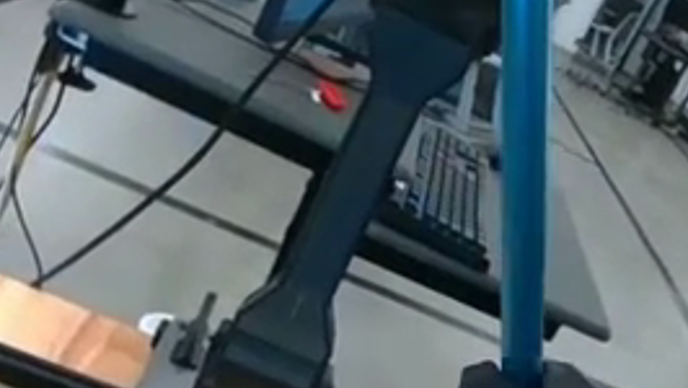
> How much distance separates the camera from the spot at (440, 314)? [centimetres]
288.8
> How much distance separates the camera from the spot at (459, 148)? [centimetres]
138.4
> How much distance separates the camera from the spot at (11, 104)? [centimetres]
303.8
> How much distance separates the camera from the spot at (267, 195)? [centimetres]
317.9
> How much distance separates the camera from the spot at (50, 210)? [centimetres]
249.3
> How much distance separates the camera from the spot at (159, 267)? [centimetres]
246.3
